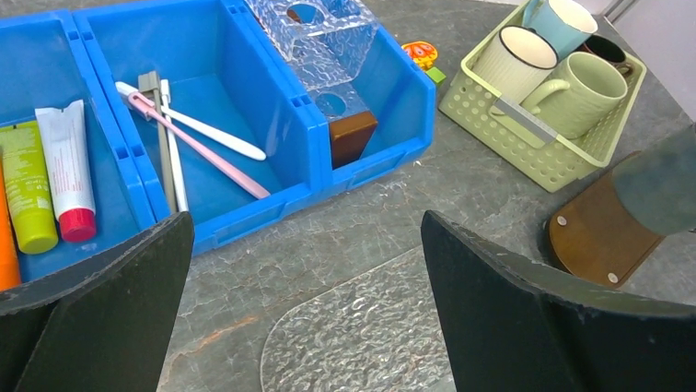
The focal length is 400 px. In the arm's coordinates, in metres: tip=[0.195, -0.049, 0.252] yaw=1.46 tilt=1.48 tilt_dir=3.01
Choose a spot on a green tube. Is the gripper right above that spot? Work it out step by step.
Green tube: at (17, 137)
Spot straight below the gripper: (249, 346)
Gap right in the image ~ -0.244 m
Gap up in the image ~ 0.176 m
Image right, in the arm's axes = (cos(yaw), sin(yaw)) = (cos(1.46), sin(1.46)) = (0.111, 0.994)
Image up, in the arm's axes = (-sin(yaw), cos(yaw)) = (-0.994, 0.111)
Move = gap right * image right + gap up * image up = -0.244 * (0.111, 0.994) + 0.176 * (-0.994, 0.111) = (-0.202, -0.223) m
Target = tip + move = (0.195, -0.049) + (-0.202, -0.223) = (-0.007, -0.272) m
Distance to move = sqrt((-0.202)**2 + (-0.223)**2) = 0.301 m
Lined up (within 0.02 m)? 0.301 >= 0.02, so no
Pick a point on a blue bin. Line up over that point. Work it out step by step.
Blue bin: at (0, 68)
Spot straight below the gripper: (249, 346)
Gap right in the image ~ -0.250 m
Gap up in the image ~ 0.210 m
Image right, in the arm's axes = (cos(yaw), sin(yaw)) = (cos(1.46), sin(1.46)) = (0.111, 0.994)
Image up, in the arm's axes = (-sin(yaw), cos(yaw)) = (-0.994, 0.111)
Move = gap right * image right + gap up * image up = -0.250 * (0.111, 0.994) + 0.210 * (-0.994, 0.111) = (-0.236, -0.225) m
Target = tip + move = (0.195, -0.049) + (-0.236, -0.225) = (-0.041, -0.274) m
Distance to move = sqrt((-0.236)**2 + (-0.225)**2) = 0.326 m
Lined up before the move (within 0.02 m)? 0.326 >= 0.02, so no
